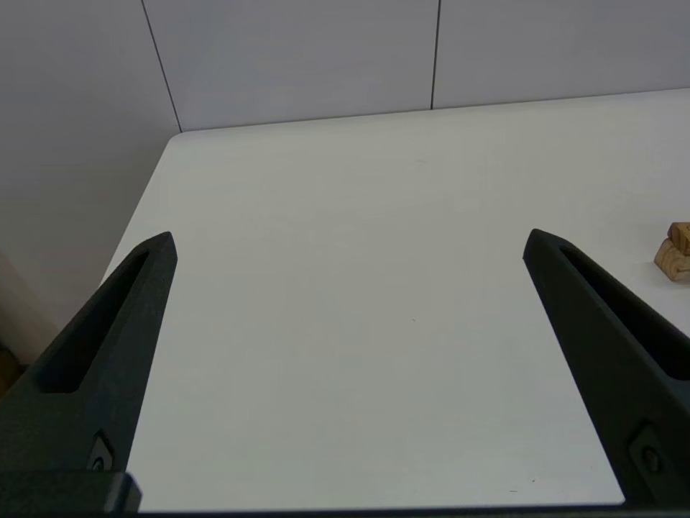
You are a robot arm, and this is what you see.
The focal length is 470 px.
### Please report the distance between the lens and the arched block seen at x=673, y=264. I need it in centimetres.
Approximately 43.4 cm.

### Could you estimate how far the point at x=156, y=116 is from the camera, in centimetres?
Around 71.1 cm.

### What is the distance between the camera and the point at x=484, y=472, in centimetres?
Somewhere near 31.4 cm.

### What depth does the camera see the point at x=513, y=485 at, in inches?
It's 12.1 in away.

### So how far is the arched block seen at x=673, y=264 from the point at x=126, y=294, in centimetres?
48.4 cm or so.

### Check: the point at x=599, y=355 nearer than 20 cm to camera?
yes

